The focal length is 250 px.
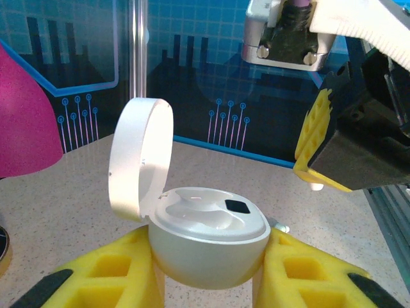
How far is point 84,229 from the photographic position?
382mm

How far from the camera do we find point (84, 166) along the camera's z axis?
1.863 feet

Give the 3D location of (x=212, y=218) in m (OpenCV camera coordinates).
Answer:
(0.002, 0.020, 0.076)

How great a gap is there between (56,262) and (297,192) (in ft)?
1.51

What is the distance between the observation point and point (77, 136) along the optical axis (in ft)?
2.11

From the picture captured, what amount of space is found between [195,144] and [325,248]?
49.0 centimetres

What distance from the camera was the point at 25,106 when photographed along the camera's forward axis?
234 mm

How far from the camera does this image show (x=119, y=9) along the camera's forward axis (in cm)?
67.8

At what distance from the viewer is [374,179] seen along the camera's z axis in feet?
0.47

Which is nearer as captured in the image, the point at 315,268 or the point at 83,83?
the point at 315,268

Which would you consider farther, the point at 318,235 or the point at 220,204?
the point at 318,235

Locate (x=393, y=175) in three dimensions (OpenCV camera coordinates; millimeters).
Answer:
(103, 12, 134)

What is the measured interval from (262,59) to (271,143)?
63.5cm

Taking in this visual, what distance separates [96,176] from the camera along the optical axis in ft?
1.74

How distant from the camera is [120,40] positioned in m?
0.71

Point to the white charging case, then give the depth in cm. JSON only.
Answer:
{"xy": [211, 240], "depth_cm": 6.4}

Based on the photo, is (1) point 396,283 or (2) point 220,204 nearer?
(2) point 220,204

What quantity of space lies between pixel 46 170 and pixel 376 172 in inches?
23.18
